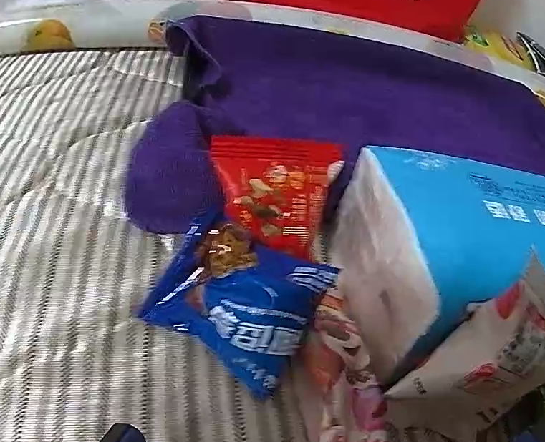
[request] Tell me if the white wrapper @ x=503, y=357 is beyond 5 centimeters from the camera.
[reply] yep
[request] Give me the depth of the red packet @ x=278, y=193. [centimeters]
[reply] 17.1 centimeters
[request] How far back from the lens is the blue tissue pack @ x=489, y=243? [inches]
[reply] 5.6 inches
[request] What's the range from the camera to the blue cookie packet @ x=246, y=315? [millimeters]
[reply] 146 millimeters
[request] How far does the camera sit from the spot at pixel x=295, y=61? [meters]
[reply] 0.342 meters
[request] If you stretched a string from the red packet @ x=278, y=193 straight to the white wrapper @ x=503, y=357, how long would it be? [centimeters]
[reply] 10.2 centimeters
